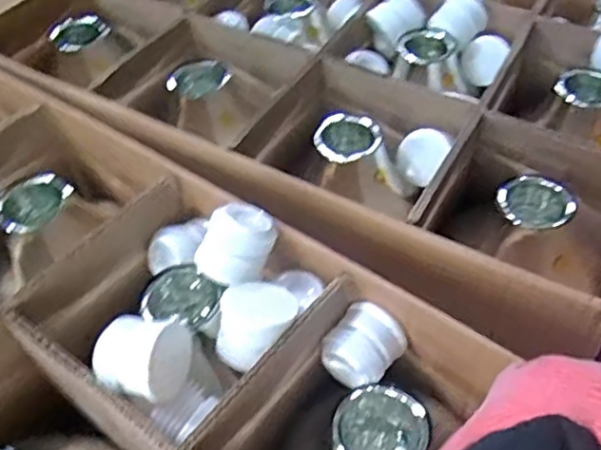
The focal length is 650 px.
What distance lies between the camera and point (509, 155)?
0.512 m

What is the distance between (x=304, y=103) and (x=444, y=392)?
0.301m

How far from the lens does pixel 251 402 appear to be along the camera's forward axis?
35.1 centimetres

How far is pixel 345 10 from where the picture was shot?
0.650 m

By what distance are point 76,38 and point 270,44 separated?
0.182m

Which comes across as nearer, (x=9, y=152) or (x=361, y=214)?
(x=361, y=214)

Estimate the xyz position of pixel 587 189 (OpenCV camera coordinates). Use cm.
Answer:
(22.4, -2.8, 49.5)

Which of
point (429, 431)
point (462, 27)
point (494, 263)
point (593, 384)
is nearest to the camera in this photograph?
point (593, 384)

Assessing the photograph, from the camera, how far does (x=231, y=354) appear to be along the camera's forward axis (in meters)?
0.376

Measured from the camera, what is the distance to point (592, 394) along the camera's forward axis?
166 millimetres

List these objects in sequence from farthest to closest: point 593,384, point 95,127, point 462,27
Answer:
point 462,27
point 95,127
point 593,384

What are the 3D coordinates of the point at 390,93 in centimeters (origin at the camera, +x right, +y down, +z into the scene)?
(7.5, -11.0, 53.5)

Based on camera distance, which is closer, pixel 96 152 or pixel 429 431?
pixel 429 431

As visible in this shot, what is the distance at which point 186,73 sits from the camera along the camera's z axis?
0.558 meters

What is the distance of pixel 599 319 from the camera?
364mm

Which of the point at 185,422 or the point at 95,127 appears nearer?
the point at 185,422

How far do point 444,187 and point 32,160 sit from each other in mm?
334

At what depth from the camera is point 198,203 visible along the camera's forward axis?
468mm

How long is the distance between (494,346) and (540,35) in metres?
0.347

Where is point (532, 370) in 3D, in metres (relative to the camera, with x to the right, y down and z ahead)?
(0.065, 0.041, 0.179)

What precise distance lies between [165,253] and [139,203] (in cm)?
3.9

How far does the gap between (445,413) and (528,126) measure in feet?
0.726

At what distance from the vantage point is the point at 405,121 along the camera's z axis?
54.5 centimetres
